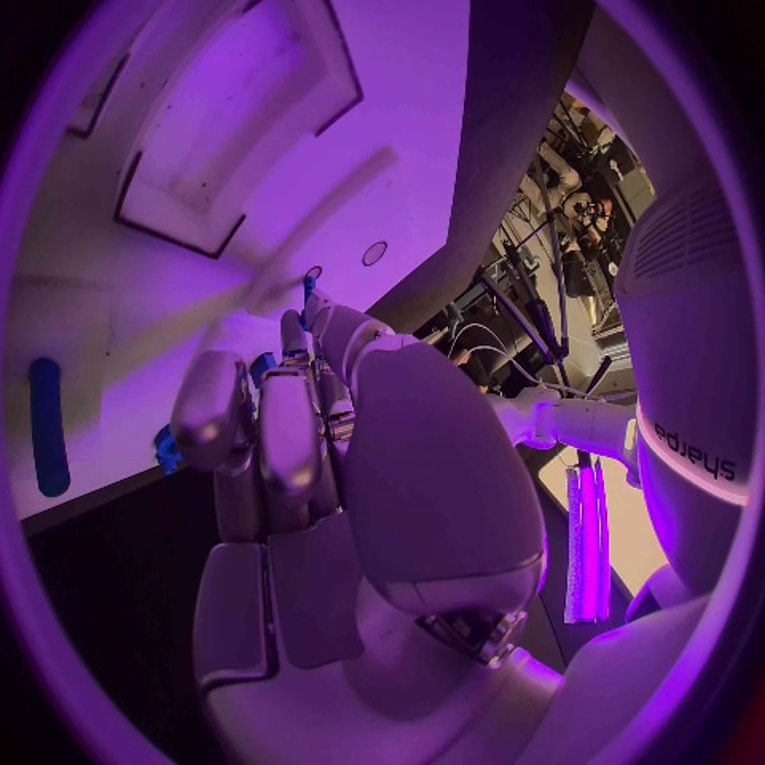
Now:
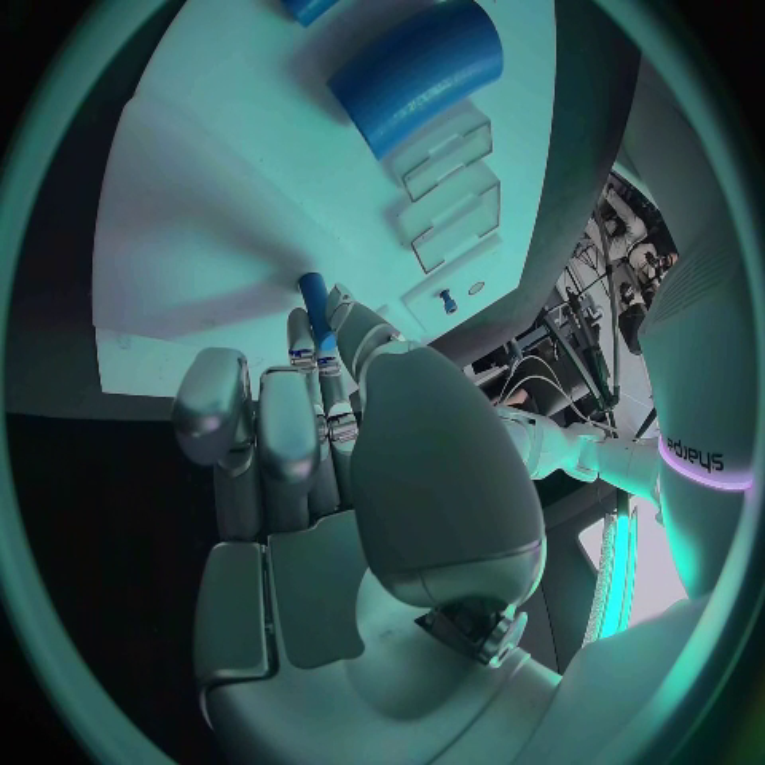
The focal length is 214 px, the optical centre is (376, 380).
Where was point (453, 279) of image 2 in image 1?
[321, 248]
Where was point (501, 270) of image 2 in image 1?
[414, 220]
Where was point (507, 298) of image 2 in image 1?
[436, 258]
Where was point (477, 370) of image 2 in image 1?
[416, 338]
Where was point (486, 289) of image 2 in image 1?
[397, 252]
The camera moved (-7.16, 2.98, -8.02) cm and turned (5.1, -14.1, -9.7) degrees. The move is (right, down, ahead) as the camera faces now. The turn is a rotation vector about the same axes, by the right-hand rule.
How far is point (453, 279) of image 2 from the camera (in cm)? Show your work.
Match in image 1: (321, 248)
Lens distortion: too large to triangulate
Depth: about 20.1 cm
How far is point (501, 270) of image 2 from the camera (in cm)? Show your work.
Match in image 1: (414, 220)
Lens distortion: too large to triangulate
Depth: about 22.7 cm
